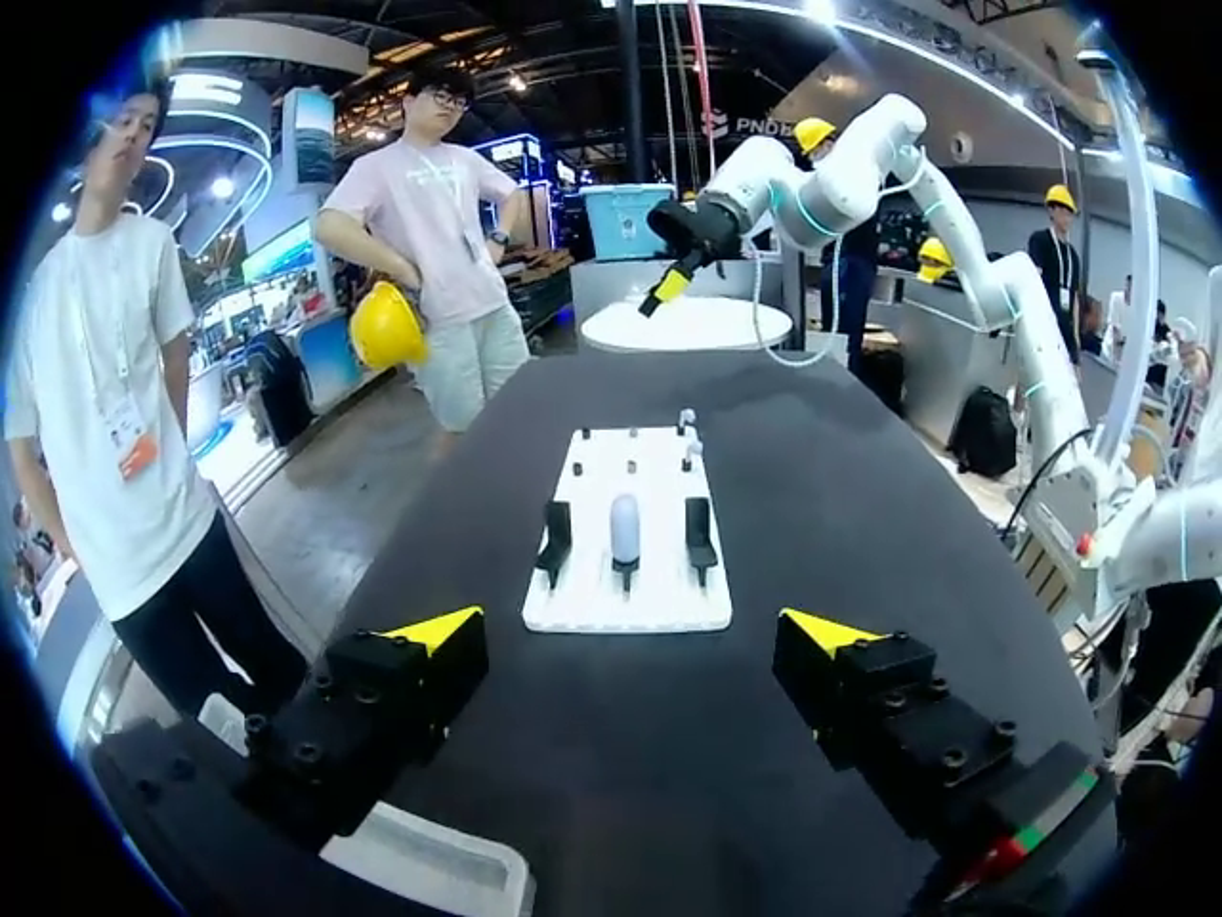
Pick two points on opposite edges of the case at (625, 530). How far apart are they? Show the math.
Physical size ≈ 5.9 cm
Edges: (625, 493), (625, 572)
Size in the image = 572 - 493 = 79 px
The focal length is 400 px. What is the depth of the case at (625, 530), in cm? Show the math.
Depth = focal length · physical size / size in the image = 400 · 5.9 / 79 = 29.9 cm
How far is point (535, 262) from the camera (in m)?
2.861
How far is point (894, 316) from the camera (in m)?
1.951
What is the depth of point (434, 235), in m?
0.827
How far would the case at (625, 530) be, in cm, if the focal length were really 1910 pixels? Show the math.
Depth = focal length · physical size / size in the image = 1910 · 5.9 / 79 = 142.6 cm
